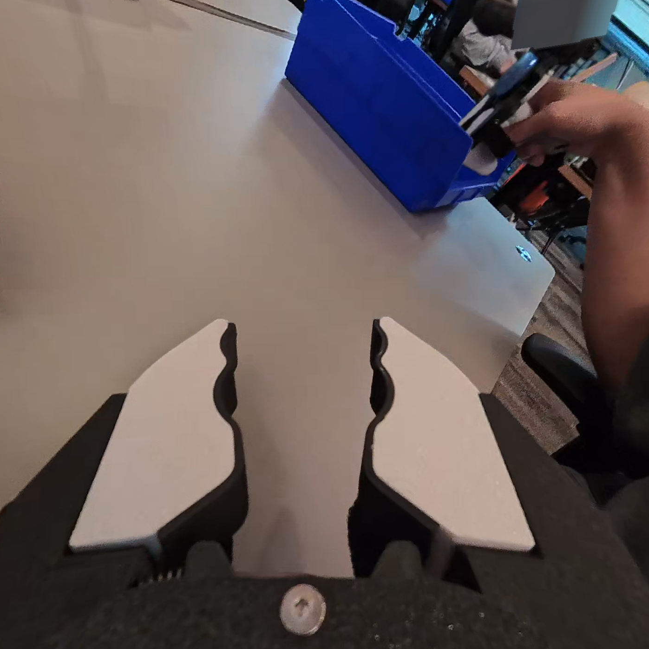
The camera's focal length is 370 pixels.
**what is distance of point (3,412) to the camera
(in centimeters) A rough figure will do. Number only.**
14

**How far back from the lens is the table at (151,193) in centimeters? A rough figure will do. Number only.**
26

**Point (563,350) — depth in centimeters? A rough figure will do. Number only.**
46

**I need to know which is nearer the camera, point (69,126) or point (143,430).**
point (143,430)

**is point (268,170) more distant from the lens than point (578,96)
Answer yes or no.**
no

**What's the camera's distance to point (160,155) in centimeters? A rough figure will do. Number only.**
29

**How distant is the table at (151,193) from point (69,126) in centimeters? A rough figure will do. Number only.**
7

